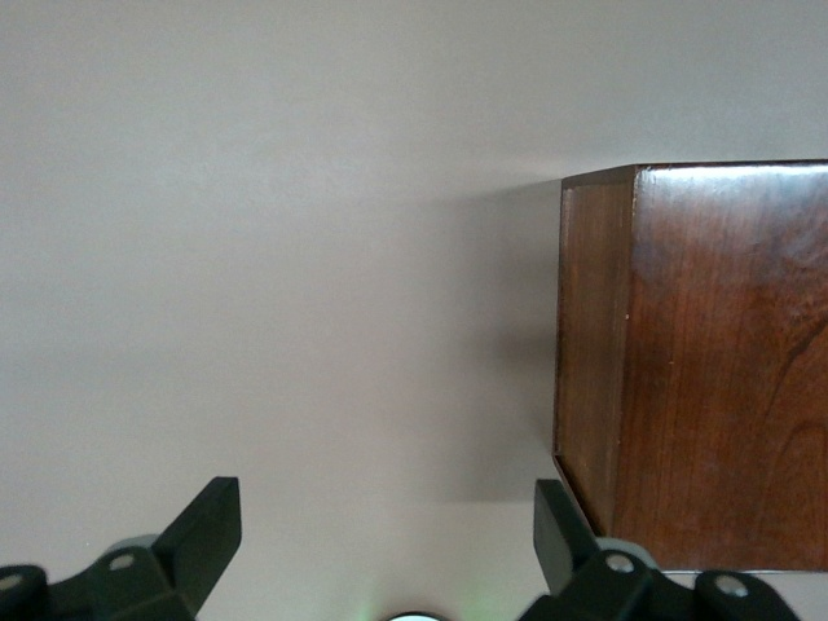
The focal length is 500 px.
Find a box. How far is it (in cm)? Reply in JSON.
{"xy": [699, 364], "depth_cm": 39.0}
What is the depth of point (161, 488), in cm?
66.3
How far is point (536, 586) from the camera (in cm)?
68.3
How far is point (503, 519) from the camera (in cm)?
66.2
